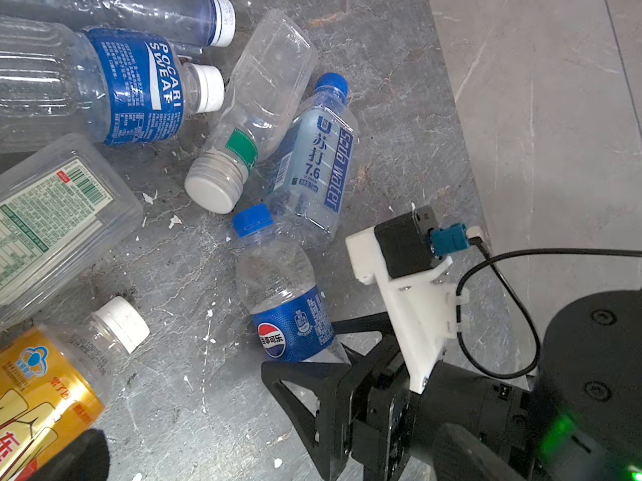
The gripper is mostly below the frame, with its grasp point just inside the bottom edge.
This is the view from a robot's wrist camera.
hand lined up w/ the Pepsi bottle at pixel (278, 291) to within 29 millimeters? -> no
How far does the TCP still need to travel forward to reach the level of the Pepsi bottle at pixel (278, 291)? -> 0.150 meters ahead.
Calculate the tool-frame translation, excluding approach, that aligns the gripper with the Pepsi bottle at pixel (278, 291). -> Go 0.006 meters right and 0.043 meters down.
